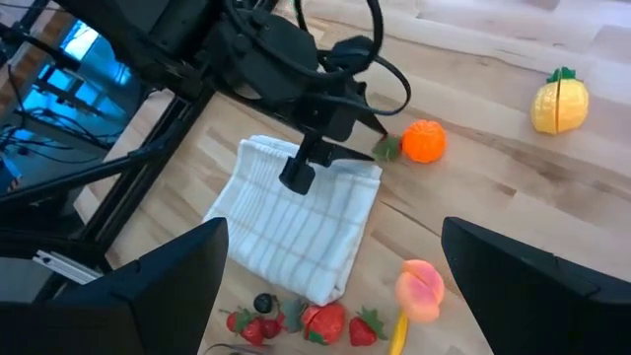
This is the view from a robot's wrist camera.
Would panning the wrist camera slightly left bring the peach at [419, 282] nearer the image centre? no
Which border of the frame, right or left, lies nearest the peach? right
